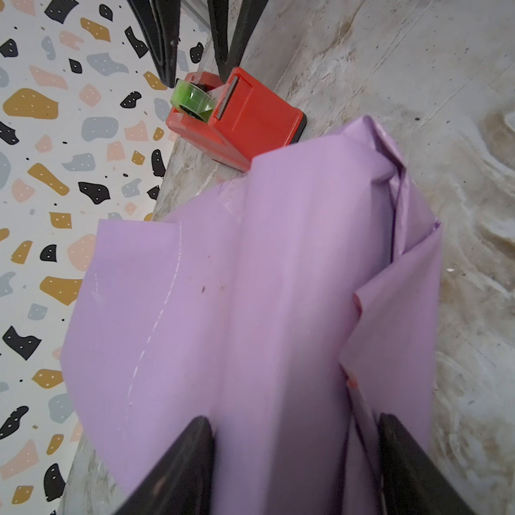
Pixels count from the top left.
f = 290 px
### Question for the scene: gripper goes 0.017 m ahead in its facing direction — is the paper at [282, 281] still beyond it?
no

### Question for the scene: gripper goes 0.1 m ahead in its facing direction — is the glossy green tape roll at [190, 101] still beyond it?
yes

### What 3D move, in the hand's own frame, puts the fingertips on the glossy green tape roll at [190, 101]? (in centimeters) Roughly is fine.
9 cm left, 10 cm up, 24 cm forward

